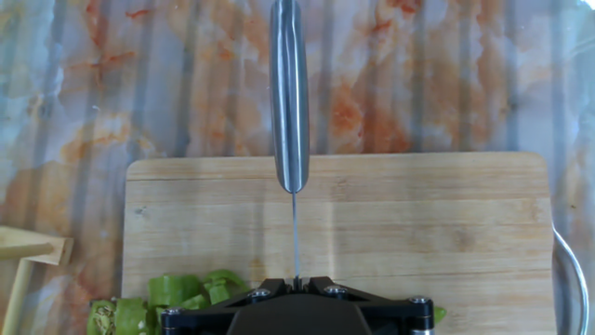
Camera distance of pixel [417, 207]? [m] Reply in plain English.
The estimated depth of pixel [417, 207] from the camera is 0.336 m.
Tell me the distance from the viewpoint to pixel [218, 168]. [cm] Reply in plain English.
The distance between the lens and pixel [218, 168] is 34.1 cm.
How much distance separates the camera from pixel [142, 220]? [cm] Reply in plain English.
Looking through the camera, pixel [142, 220] is about 33.5 cm away.
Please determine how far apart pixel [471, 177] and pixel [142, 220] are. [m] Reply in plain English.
The 3D distance between pixel [471, 177] and pixel [142, 220] comes to 0.266 m.
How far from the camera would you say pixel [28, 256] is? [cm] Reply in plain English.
The depth of pixel [28, 256] is 31.3 cm.
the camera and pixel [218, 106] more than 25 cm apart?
yep
